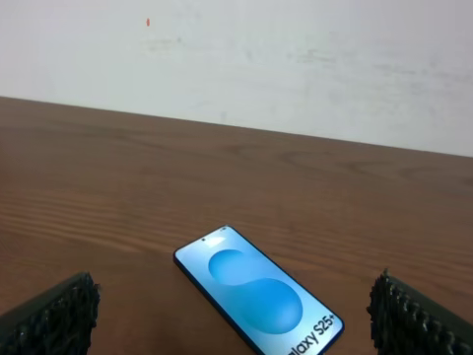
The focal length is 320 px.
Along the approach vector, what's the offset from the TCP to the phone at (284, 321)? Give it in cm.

Around 11.3cm.

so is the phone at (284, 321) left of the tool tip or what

No.

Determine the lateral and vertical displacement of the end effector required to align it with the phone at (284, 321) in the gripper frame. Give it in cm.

Right 3.9cm; down 15.0cm.

